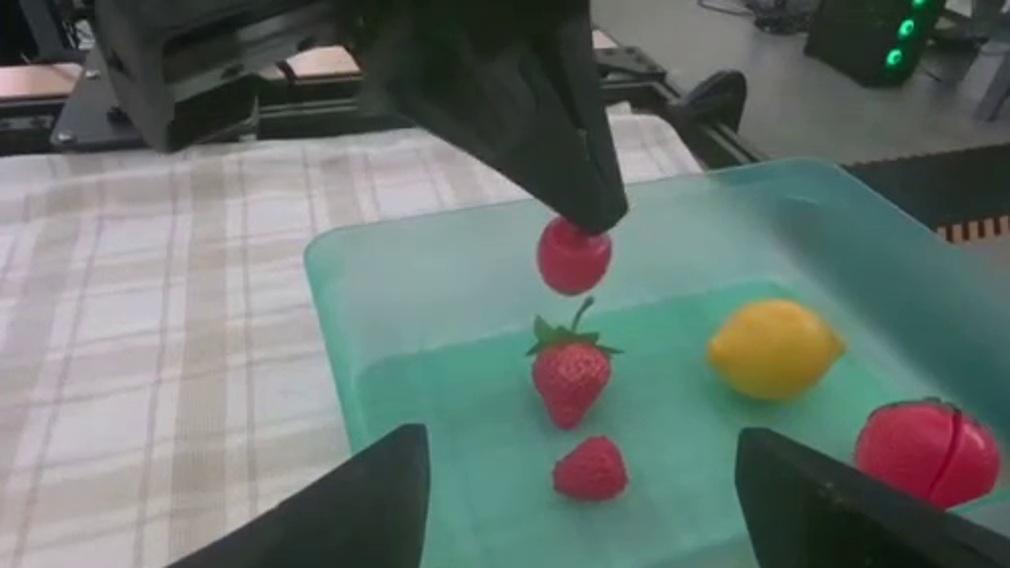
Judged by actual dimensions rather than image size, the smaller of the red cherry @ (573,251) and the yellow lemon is the red cherry.
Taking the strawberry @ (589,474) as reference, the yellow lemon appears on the right side in the photo.
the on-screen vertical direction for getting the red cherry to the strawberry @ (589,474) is down
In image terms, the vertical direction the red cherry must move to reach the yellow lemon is down.
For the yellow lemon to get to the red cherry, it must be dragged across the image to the left.
